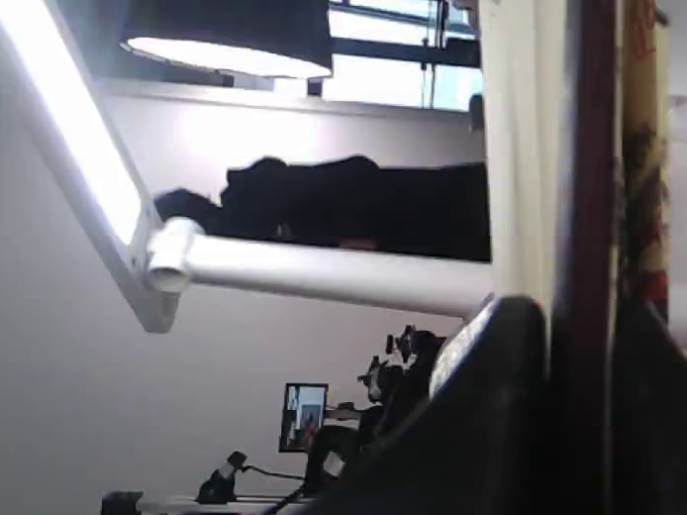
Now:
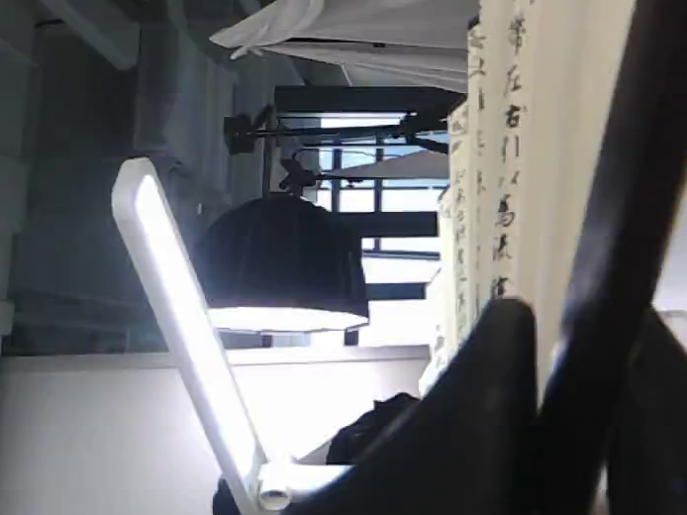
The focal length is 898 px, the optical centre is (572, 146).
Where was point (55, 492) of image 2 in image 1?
[5, 206]
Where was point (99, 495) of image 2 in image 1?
[50, 213]
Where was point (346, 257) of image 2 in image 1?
[311, 6]
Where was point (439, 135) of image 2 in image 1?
out of view
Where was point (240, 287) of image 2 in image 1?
[194, 22]
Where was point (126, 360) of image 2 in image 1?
hidden
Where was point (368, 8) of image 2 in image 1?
out of view
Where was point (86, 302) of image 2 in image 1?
hidden
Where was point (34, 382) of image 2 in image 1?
out of view
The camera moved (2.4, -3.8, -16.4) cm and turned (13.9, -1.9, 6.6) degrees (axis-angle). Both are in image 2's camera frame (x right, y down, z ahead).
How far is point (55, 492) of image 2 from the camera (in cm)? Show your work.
Same point in image 1: (5, 206)
Lens distortion: small
With the camera's turn undone = (5, 206) rotated by (-13.9, 1.9, -6.6) degrees = (39, 496)
Disparity in x = 39 - 55 = -16 px
Pixels from centre = 39 - 572 = -533 px
Depth = (focal length × move right - pixels from centre × move ahead) / disparity = (898 × 2.4 - (-533) × (-16.4)) / (-16) = (2155.2 - 8741.2) / (-16) = -6586 / (-16) = 411.6 cm
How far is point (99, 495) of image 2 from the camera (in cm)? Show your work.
Same point in image 1: (50, 213)
Lens distortion: small
With the camera's turn undone = (50, 213) rotated by (-13.9, 1.9, -6.6) degrees = (85, 499)
Disparity in x = 85 - 99 = -14 px
Pixels from centre = 85 - 572 = -487 px
Depth = (focal length × move right - pixels from centre × move ahead) / disparity = (898 × 2.4 - (-487) × (-16.4)) / (-14) = (2155.2 - 7986.8) / (-14) = -5831.6 / (-14) = 416.5 cm
